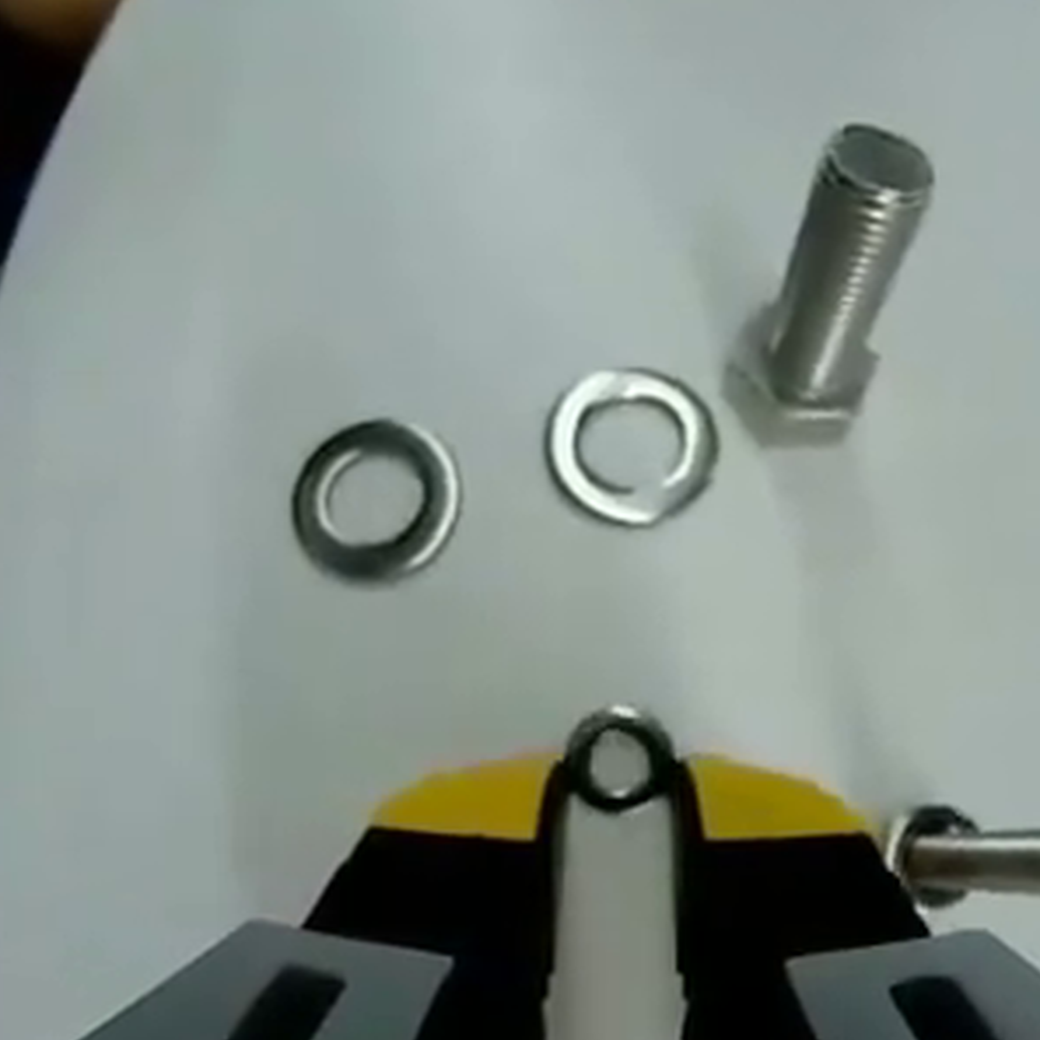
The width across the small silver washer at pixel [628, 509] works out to 3.5 cm.
